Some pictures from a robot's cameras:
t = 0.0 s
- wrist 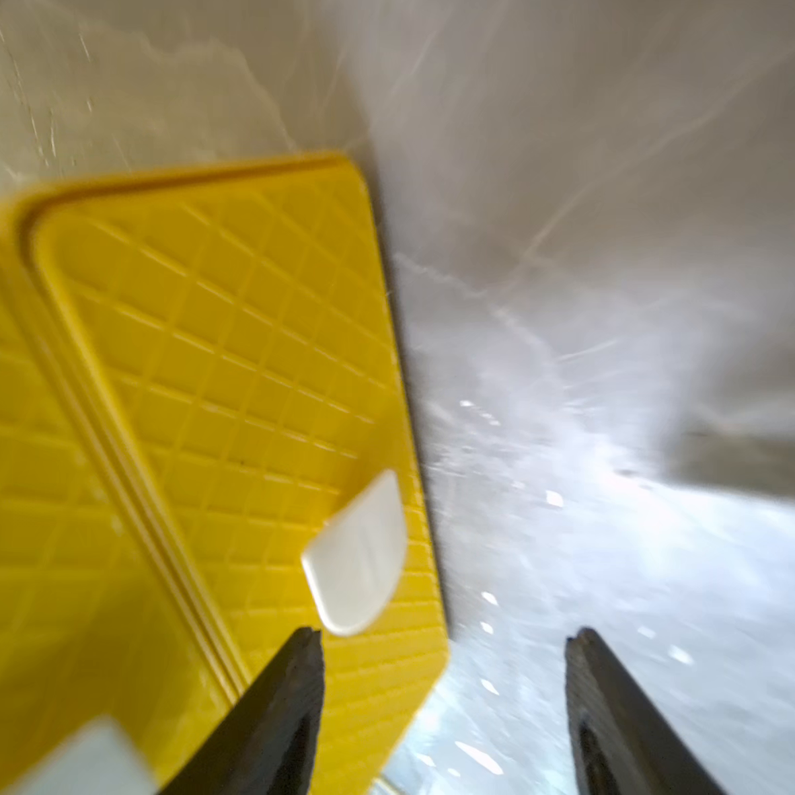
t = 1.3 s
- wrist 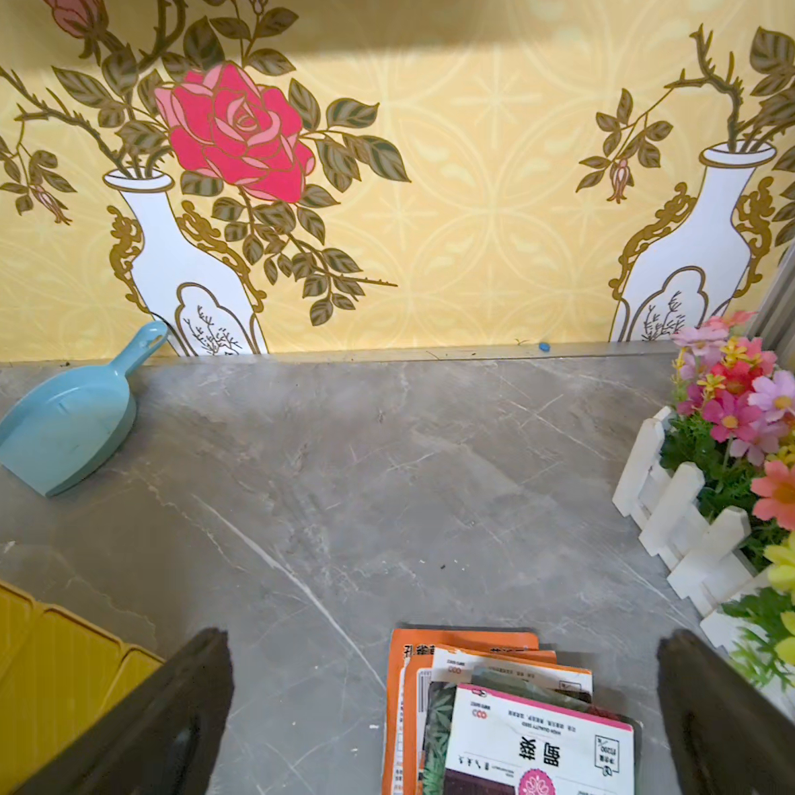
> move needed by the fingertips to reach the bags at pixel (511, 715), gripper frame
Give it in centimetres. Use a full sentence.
The displacement from the fingertips to the bags at pixel (511, 715) in the end-effector frame is 4.9 centimetres right, 22.2 centimetres down and 11.7 centimetres forward.
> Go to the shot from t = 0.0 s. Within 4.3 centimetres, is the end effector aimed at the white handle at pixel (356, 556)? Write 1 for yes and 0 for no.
1
